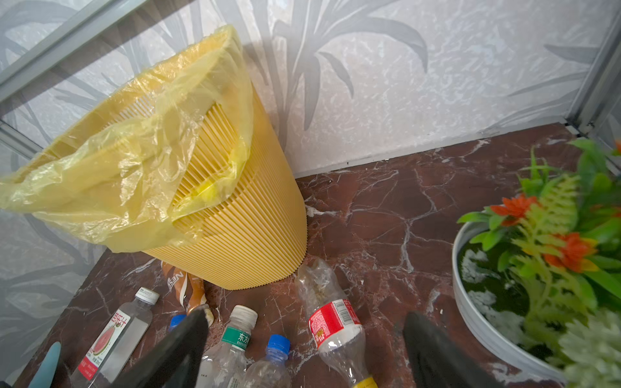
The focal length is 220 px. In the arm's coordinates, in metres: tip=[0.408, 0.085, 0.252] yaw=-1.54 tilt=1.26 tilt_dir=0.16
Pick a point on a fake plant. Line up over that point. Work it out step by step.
Fake plant: pixel (559, 222)
Where the gripper would land: (377, 383)
Error right in the picture ≈ 0.131 m
Error up in the picture ≈ 0.040 m
Picture right, in the arm's axes = (cos(yaw), sin(yaw)) = (cos(-1.54), sin(-1.54)) = (0.031, -1.000)
Picture up, in the arm's axes = (-sin(yaw), cos(yaw)) = (1.000, 0.031)
Move = error right × picture right + error up × picture up = 0.131 × (0.031, -1.000) + 0.040 × (1.000, 0.031) = (0.044, -0.130) m
New position = tip + move = (0.408, 0.085) + (0.044, -0.130) = (0.452, -0.045) m
Length of the move = √(0.044² + (-0.130)²) = 0.137 m
Lined up before the move (within 0.02 m)? 0.137 ≥ 0.02, so no
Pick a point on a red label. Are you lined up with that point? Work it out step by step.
Red label: pixel (335, 316)
Where the gripper would land: (377, 383)
Error right in the picture ≈ -0.028 m
Error up in the picture ≈ 0.055 m
Picture right, in the arm's axes = (cos(yaw), sin(yaw)) = (cos(-1.54), sin(-1.54)) = (0.031, -1.000)
Picture up, in the arm's axes = (-sin(yaw), cos(yaw)) = (1.000, 0.031)
Move = error right × picture right + error up × picture up = -0.028 × (0.031, -1.000) + 0.055 × (1.000, 0.031) = (0.054, 0.030) m
New position = tip + move = (0.408, 0.085) + (0.054, 0.030) = (0.462, 0.115) m
Length of the move = √(0.054² + 0.030²) = 0.062 m
Lined up (within 0.02 m)? 0.062 ≥ 0.02, so no
